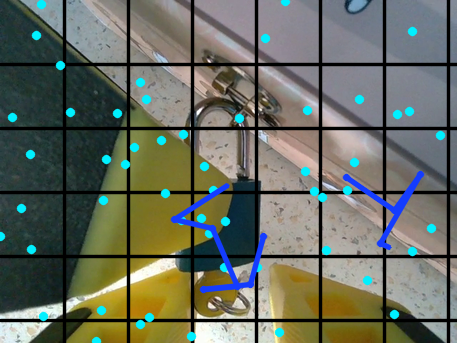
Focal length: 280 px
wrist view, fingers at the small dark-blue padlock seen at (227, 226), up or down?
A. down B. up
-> B
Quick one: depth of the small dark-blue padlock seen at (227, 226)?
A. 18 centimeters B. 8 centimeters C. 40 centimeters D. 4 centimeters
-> B
